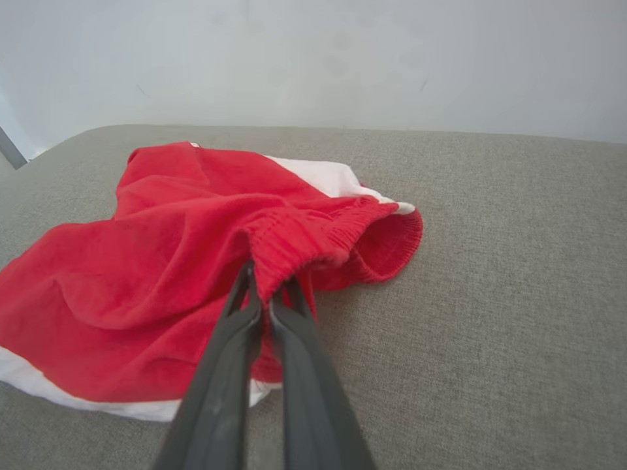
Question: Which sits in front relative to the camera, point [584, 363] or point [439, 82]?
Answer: point [584, 363]

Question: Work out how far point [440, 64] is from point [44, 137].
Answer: about 107.7 cm

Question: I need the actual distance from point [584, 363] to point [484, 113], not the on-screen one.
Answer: about 39.0 cm

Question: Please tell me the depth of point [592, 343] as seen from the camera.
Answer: about 16.9 cm

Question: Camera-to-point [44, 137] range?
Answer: about 86.9 cm

